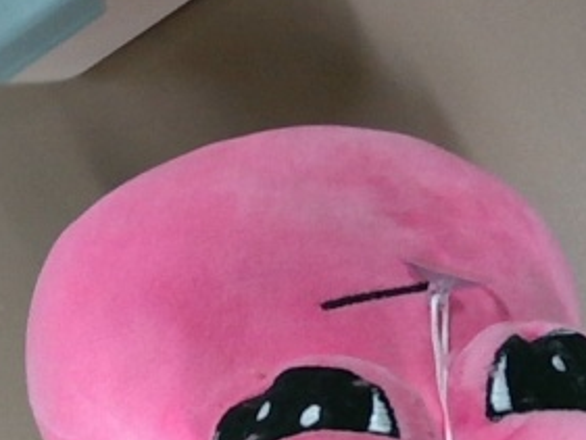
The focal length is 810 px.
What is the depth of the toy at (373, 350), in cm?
24.4
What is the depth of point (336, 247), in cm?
23.8
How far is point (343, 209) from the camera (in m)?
0.244
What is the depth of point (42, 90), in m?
0.497
